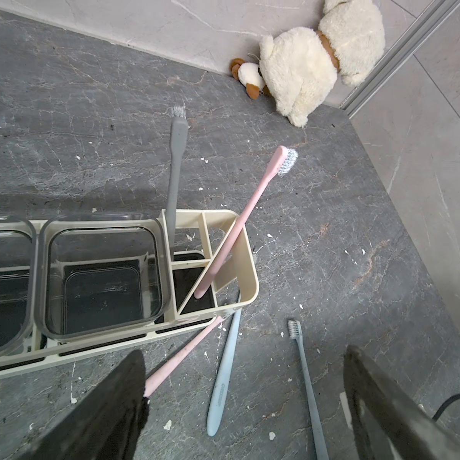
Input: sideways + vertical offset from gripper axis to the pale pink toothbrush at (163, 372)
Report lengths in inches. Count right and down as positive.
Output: -3.2, 5.9
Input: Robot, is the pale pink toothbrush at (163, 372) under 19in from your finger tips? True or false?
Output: true
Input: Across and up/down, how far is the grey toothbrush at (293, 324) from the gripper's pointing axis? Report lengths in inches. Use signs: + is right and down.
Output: 2.5, 7.3
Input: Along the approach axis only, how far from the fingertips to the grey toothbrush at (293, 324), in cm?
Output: 18.7
